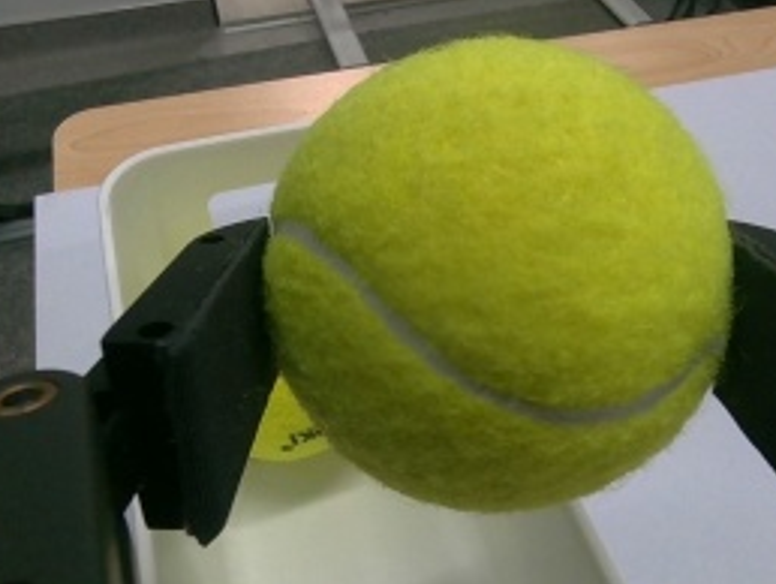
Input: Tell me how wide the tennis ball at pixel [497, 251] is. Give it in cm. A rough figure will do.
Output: 7 cm
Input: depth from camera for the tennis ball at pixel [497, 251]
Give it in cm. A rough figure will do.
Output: 8 cm
